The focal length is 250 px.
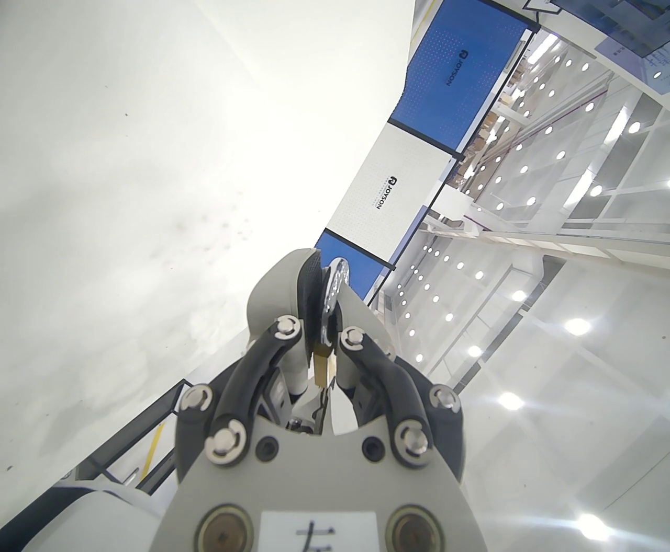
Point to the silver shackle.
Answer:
(333, 285)

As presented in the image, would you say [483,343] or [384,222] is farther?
[483,343]

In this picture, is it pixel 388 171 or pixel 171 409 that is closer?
pixel 171 409

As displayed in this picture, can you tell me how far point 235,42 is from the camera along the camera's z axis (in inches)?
4.79

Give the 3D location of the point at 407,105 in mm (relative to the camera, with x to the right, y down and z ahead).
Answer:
(870, -1824, 2599)

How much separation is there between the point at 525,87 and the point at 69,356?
14475mm

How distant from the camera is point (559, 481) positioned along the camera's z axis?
17.191 feet

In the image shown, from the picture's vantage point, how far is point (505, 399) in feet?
23.76

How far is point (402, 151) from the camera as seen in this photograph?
2.71 metres

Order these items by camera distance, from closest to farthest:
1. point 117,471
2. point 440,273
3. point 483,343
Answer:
point 117,471 → point 483,343 → point 440,273

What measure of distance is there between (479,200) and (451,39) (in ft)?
33.65

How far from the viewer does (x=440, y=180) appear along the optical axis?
8.844 feet

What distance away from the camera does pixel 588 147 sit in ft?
22.35

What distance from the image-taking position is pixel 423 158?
2677mm

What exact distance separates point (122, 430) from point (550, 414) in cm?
888.3

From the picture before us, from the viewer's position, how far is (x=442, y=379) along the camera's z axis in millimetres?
9287

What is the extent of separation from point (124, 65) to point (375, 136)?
22.02 inches

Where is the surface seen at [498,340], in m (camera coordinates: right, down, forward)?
(5.852, 2.188, 8.270)
